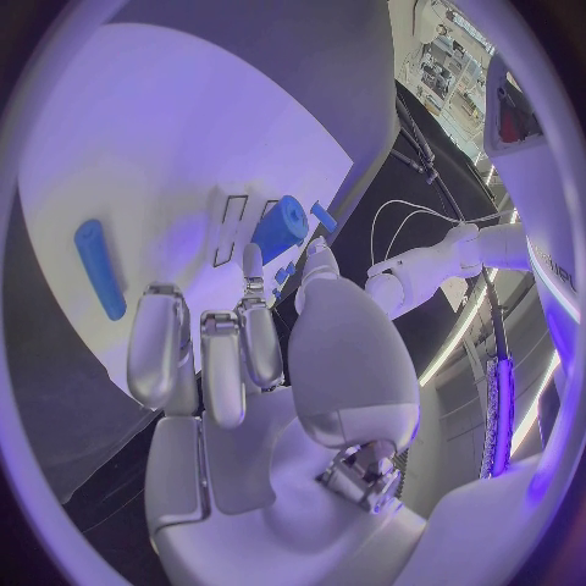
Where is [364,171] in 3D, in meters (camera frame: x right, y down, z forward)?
(0.203, -0.256, 0.364)

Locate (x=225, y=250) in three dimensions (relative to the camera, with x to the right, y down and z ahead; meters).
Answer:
(-0.052, -0.028, 0.129)

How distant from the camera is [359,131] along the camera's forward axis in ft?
0.635

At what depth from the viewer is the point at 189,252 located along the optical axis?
0.361 feet

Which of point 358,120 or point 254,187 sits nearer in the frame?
point 254,187

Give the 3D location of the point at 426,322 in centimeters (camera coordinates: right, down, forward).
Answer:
(94.2, 16.6, 87.6)

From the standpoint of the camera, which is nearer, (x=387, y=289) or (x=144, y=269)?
(x=144, y=269)

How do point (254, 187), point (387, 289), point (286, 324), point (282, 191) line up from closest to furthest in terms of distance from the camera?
point (254, 187) → point (282, 191) → point (387, 289) → point (286, 324)

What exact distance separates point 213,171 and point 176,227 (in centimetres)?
3.6

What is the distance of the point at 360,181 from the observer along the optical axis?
1.340ft

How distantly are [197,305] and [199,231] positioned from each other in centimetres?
7.9

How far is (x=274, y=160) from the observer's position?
11.8cm

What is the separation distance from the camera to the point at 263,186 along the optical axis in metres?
0.129

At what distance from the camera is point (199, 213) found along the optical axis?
0.096m

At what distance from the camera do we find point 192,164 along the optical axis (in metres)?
0.070

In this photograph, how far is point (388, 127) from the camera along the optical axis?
11.37 inches

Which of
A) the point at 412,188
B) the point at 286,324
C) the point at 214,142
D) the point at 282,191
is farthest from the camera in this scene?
the point at 286,324

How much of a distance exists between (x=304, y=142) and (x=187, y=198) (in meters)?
0.111

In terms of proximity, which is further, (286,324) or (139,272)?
(286,324)

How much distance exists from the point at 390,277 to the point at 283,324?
85.6cm

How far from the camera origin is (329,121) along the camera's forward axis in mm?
131

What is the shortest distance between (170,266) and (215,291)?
75 millimetres

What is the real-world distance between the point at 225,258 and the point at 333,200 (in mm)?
276
